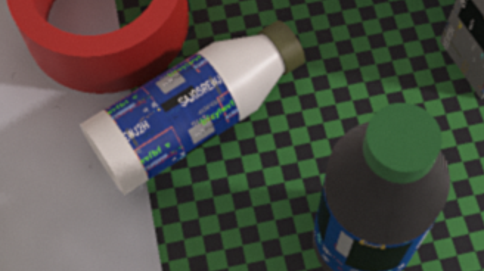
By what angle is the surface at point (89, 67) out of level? Approximately 90°
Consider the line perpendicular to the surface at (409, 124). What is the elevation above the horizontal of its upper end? Approximately 90°
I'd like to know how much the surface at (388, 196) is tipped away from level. Approximately 64°
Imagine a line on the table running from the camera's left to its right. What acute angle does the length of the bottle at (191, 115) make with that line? Approximately 35°
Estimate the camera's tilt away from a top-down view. Approximately 23°
